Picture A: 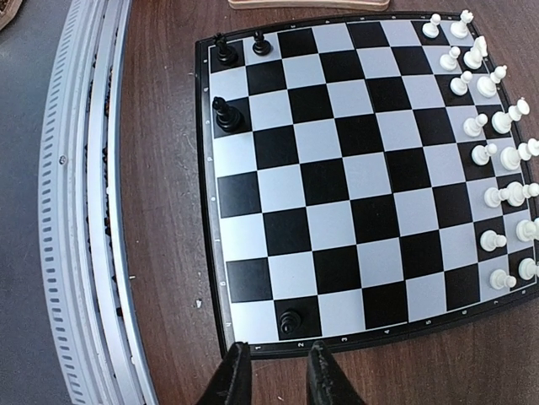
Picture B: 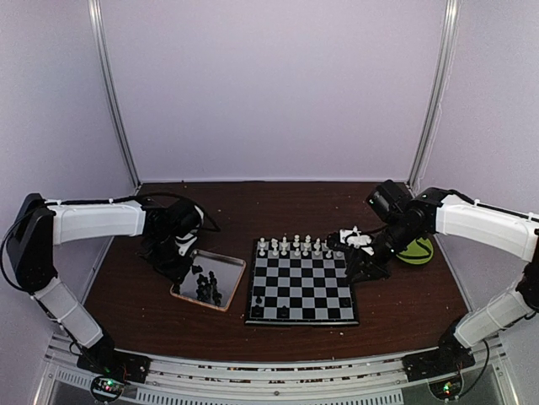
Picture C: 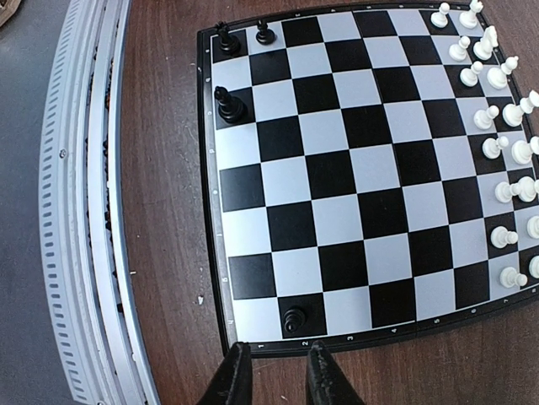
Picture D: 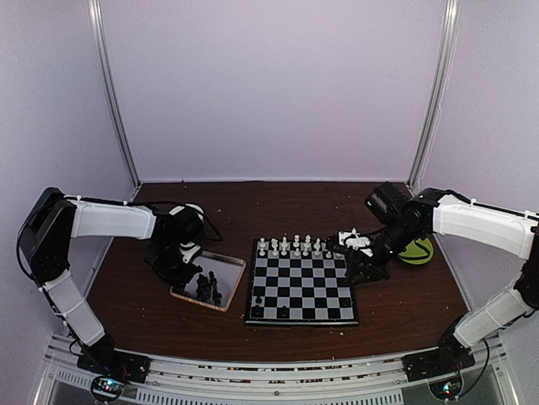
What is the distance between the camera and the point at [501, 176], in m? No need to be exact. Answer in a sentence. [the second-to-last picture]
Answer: Measured from the camera, the point at [501, 176] is 0.17 meters away.
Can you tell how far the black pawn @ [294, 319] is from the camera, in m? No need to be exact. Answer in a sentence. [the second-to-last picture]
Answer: The distance from the camera to the black pawn @ [294, 319] is 0.17 meters.
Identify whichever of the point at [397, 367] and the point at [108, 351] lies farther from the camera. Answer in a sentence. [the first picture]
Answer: In terms of distance to the camera, between the point at [397, 367] and the point at [108, 351] the larger belongs to the point at [108, 351].
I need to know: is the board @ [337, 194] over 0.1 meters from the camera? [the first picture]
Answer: Yes
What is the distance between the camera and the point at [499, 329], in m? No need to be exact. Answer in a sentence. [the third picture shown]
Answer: The distance between the lens and the point at [499, 329] is 0.17 meters.
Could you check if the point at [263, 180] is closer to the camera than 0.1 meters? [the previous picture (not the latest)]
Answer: No
